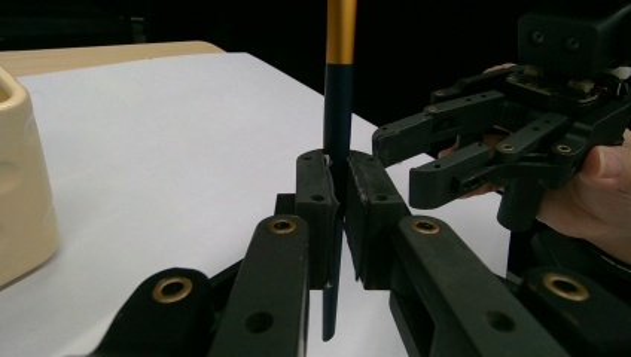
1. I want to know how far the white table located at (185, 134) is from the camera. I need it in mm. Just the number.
332
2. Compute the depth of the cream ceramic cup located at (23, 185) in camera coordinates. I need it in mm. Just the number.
150
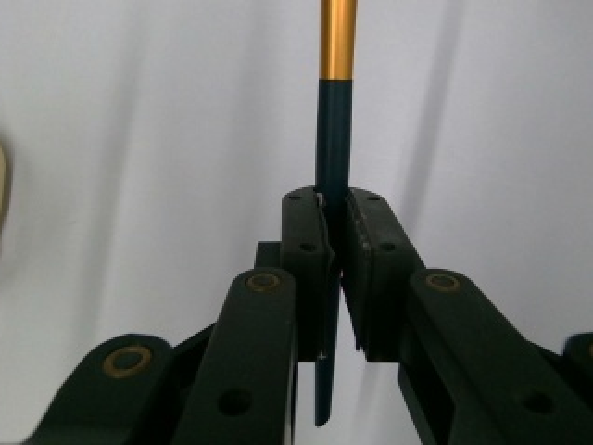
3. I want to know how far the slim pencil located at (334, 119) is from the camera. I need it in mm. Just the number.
84
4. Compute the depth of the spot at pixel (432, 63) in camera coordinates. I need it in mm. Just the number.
168
